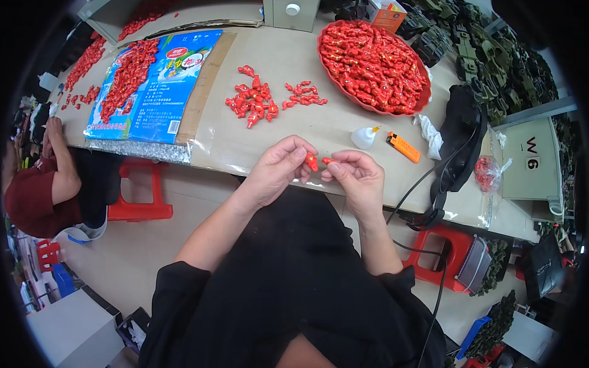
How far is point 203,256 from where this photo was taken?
10.77 inches

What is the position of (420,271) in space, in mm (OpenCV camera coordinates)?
(737, 488, 853)

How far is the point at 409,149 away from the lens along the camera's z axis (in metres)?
0.32

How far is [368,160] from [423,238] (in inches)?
41.61

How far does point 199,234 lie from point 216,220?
0.04 m

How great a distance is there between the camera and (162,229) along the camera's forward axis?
44.63 inches

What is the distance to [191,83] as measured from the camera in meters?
0.31

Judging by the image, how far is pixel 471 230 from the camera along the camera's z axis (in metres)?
0.65

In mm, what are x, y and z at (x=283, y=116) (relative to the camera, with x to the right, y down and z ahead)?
(-19, -116, 318)

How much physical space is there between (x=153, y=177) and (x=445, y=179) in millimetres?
1274

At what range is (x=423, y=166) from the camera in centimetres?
33.1

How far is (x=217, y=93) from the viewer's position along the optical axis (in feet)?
1.02

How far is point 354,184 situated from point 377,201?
4.3 centimetres

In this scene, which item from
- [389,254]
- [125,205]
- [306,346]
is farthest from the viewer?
[125,205]

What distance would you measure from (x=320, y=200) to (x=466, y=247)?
2.783 ft

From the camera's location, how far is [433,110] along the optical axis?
0.33 metres

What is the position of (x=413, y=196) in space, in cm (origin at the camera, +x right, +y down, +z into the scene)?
(23.5, 2.1, 32.8)

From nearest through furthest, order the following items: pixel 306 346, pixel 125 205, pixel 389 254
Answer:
pixel 306 346, pixel 389 254, pixel 125 205

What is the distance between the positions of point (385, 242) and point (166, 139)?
0.44m

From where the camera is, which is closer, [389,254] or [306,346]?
[306,346]

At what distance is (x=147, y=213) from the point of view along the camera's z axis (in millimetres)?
837
